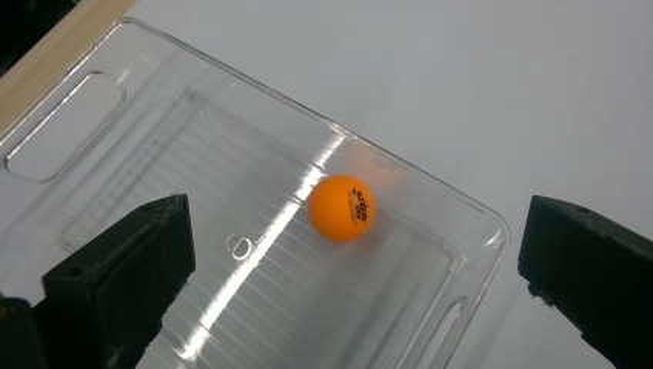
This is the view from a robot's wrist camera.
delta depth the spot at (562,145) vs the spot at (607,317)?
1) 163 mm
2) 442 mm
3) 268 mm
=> 1)
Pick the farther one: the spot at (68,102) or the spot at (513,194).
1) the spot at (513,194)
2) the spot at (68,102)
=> 2)
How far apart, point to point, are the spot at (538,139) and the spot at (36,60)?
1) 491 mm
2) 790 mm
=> 1)
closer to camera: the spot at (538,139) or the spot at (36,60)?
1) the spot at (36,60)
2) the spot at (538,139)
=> 2)
